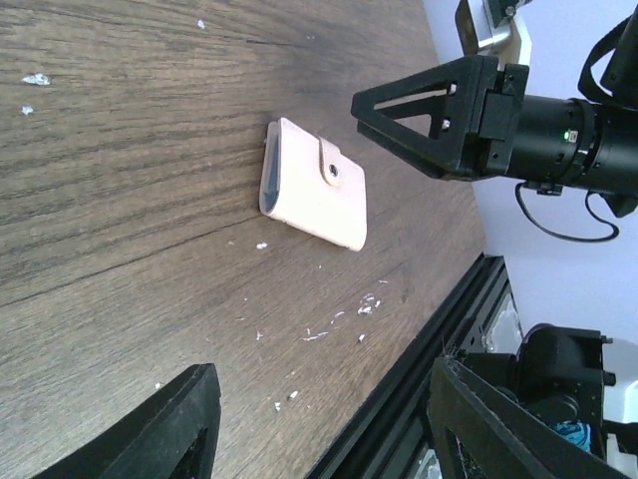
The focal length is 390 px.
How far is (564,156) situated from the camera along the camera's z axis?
9.70 inches

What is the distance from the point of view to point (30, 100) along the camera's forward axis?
0.17m

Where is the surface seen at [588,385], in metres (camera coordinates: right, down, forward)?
(0.239, 0.128, 0.347)

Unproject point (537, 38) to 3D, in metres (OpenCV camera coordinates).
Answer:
(0.318, -0.302, 0.571)

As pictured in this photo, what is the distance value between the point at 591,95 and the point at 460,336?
1.048 feet

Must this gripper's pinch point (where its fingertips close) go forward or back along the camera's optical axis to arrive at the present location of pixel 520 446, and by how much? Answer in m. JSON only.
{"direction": "back", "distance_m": 0.039}

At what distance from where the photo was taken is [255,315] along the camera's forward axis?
0.25m

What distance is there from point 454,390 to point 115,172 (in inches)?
7.50

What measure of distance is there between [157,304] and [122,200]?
5.7 centimetres

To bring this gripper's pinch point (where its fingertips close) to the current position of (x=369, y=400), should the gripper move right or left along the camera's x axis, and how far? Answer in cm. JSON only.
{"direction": "right", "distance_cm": 3.9}

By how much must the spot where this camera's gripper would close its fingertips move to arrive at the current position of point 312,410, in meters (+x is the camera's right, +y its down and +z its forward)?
(-0.008, 0.086, 0.185)

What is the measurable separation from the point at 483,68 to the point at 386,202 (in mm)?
197

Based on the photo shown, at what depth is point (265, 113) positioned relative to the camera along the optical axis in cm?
29.0

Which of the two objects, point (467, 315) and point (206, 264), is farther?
point (467, 315)

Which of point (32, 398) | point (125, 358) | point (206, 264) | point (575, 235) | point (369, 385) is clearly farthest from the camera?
point (575, 235)

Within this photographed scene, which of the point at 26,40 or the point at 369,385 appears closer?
the point at 26,40

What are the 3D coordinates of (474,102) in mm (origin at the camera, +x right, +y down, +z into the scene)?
(88, -82, 227)

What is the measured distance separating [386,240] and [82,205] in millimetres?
280

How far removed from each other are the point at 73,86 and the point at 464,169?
22.6cm

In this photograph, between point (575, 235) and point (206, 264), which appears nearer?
point (206, 264)

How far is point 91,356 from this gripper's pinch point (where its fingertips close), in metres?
0.14

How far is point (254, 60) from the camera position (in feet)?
0.95

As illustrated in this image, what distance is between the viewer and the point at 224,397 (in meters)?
0.23

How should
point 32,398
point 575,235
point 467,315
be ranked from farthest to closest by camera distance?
point 575,235 > point 467,315 > point 32,398

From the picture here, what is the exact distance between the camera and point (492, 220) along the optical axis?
682mm

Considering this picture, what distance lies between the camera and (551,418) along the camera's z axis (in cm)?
36.7

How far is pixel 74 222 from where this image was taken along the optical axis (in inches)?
7.08
